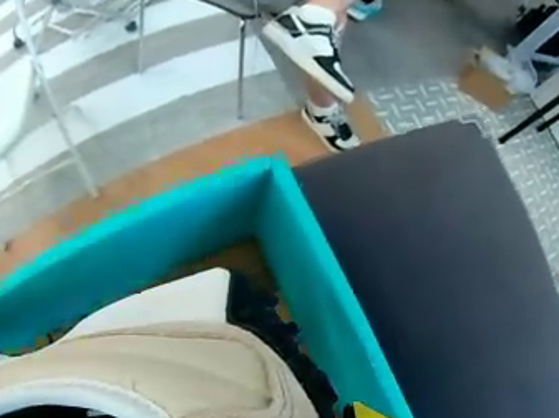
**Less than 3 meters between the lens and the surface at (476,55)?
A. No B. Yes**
B

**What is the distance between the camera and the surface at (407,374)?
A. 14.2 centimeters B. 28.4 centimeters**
B

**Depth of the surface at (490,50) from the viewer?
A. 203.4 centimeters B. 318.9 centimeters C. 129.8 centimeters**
C

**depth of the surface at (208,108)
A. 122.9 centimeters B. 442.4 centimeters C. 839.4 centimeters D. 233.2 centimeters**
A

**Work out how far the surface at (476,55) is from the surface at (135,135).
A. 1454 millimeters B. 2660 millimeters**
A

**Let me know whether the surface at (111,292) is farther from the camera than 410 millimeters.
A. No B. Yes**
A

